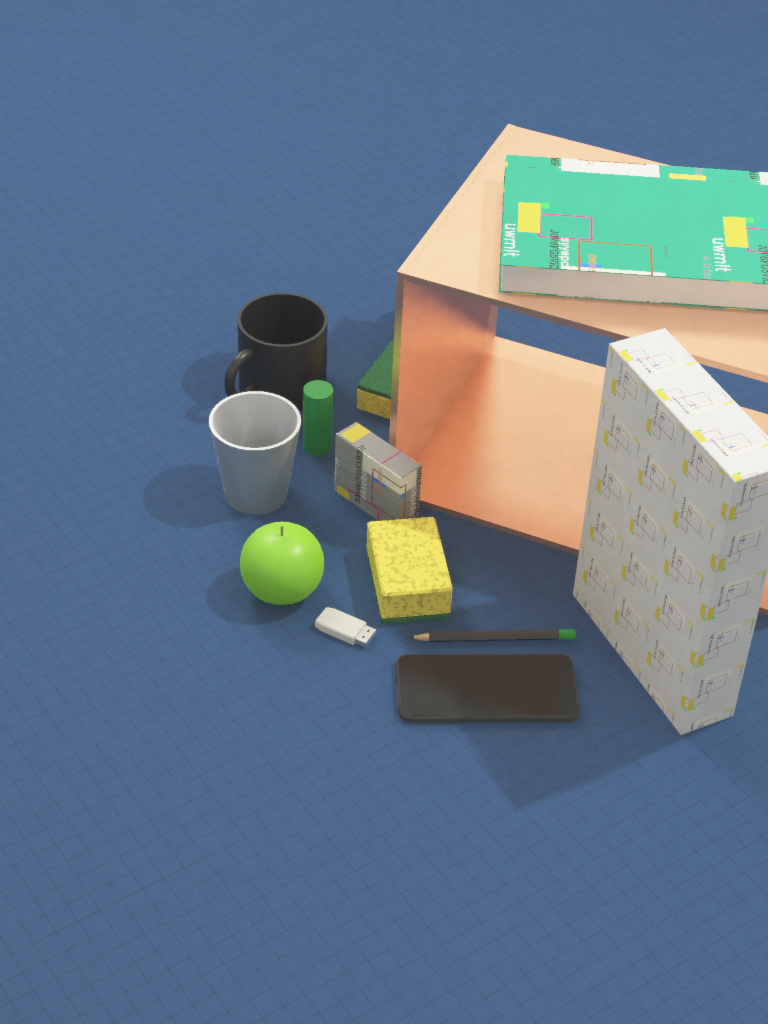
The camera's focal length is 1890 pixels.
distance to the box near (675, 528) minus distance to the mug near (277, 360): -0.33 m.
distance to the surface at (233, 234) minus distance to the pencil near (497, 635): 0.44 m.
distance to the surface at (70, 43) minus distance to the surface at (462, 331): 0.55 m.
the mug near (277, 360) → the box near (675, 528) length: 0.49 m.
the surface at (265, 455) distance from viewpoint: 1.67 m.
